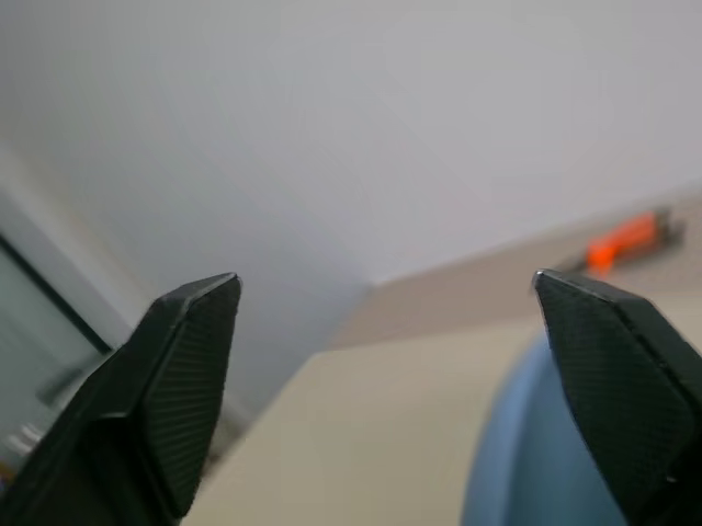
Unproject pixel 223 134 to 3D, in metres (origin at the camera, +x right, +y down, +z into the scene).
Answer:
(-0.233, -0.246, 0.825)

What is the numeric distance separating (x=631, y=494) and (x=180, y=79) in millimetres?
901

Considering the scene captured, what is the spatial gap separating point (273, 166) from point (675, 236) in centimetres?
62.7

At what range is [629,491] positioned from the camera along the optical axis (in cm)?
7.0

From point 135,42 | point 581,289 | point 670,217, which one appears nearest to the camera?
point 581,289

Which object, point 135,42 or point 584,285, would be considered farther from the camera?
point 135,42

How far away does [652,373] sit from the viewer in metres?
0.063

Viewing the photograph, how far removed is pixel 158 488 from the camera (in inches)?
2.46

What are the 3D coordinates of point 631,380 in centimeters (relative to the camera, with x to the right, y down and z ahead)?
(4.6, 1.9, 6.8)

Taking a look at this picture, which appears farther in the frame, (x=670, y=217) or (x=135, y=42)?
(x=135, y=42)

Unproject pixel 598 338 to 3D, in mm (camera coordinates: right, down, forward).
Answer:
(45, 13, 76)

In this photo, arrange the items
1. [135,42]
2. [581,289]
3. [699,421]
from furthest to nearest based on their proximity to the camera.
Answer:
1. [135,42]
2. [581,289]
3. [699,421]

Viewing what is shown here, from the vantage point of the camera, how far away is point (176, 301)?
7.3 cm

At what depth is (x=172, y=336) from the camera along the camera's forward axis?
0.066m

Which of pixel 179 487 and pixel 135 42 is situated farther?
pixel 135 42

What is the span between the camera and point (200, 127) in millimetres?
843

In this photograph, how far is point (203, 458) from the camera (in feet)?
0.249

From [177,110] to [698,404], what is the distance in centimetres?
92.9

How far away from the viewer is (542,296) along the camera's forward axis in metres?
0.101

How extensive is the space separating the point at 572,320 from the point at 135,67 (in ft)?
3.143

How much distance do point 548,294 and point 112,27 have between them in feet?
3.189

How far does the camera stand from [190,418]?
2.77 inches

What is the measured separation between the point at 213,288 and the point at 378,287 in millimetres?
774
